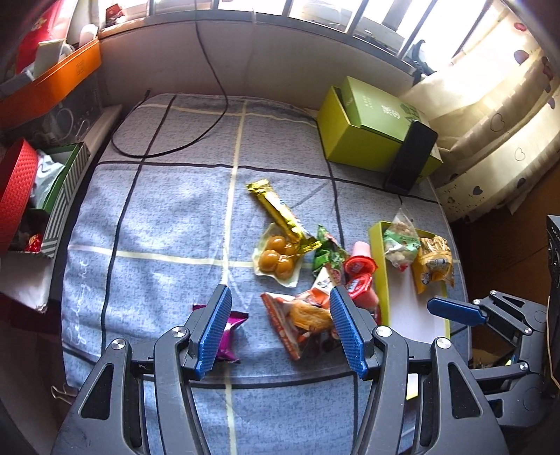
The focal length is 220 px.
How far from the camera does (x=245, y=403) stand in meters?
0.196

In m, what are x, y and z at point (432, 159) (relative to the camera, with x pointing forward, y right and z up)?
(0.365, 0.339, 0.166)

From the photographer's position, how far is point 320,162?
0.379 meters

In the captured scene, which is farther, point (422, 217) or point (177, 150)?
point (422, 217)

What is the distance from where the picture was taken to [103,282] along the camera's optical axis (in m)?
0.208

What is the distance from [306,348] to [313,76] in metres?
0.518

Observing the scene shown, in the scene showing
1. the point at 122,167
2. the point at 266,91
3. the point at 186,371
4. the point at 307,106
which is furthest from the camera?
the point at 307,106

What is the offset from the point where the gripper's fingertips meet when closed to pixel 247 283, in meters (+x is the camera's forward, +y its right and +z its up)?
(0.130, -0.038, -0.026)

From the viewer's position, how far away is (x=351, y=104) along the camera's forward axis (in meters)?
0.329

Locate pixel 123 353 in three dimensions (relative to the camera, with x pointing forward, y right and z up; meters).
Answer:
(0.057, -0.059, -0.045)

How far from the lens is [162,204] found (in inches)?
10.83

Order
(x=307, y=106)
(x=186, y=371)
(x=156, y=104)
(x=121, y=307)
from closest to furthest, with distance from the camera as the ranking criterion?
(x=186, y=371)
(x=121, y=307)
(x=156, y=104)
(x=307, y=106)

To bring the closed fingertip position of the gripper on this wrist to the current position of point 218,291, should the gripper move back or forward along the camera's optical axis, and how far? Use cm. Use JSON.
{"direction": "back", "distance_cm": 2.2}

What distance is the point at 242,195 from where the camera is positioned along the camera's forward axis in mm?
313

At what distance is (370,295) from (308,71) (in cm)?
45.8

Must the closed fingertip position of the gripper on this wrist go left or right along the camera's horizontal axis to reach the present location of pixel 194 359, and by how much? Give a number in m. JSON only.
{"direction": "left", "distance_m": 0.031}

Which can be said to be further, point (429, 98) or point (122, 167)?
point (429, 98)

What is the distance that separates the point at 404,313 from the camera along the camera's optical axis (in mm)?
289

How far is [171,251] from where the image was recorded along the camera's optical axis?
9.92 inches

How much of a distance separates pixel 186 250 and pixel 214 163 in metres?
0.150

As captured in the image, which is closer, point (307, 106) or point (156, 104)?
point (156, 104)

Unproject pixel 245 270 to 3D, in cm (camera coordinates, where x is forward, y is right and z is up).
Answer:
(26.9, -4.2, -4.4)

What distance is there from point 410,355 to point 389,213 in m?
0.358

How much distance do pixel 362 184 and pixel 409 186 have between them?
120 millimetres

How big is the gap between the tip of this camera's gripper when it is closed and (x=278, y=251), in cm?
14.3

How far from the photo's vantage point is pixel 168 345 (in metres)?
0.067

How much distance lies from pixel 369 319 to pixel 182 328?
8.1cm
